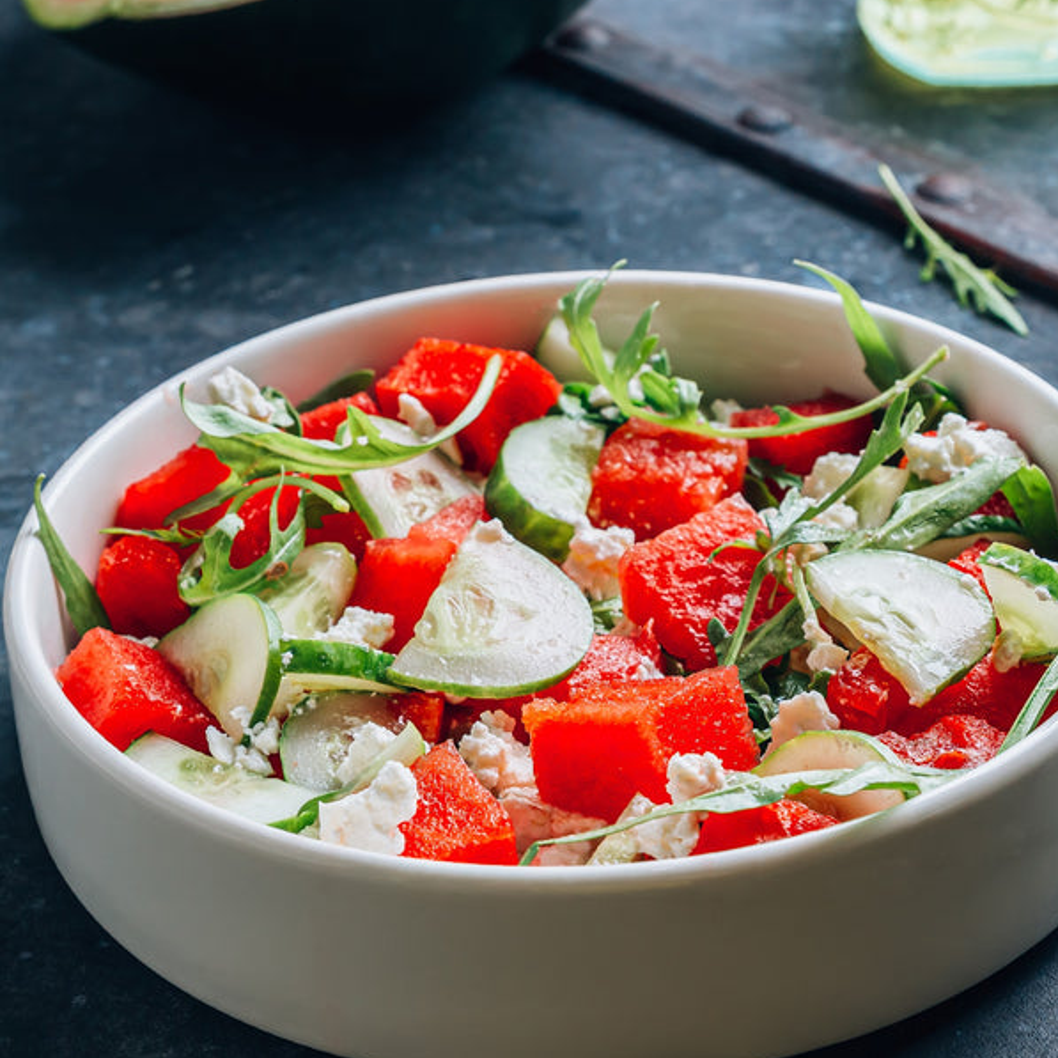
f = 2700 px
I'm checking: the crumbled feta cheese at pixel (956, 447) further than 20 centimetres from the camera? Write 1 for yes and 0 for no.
1

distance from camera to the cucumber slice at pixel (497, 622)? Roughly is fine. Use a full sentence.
The cucumber slice at pixel (497, 622) sits 48 centimetres from the camera.

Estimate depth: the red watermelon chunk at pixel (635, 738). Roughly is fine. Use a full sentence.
The distance between the camera and the red watermelon chunk at pixel (635, 738) comes out to 45 centimetres.

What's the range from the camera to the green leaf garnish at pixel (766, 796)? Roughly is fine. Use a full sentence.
The distance between the camera and the green leaf garnish at pixel (766, 796) comes out to 42 centimetres.

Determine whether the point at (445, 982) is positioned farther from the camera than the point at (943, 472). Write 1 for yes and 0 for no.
0

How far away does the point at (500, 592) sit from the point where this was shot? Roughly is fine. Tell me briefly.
The point at (500, 592) is at a depth of 49 centimetres.

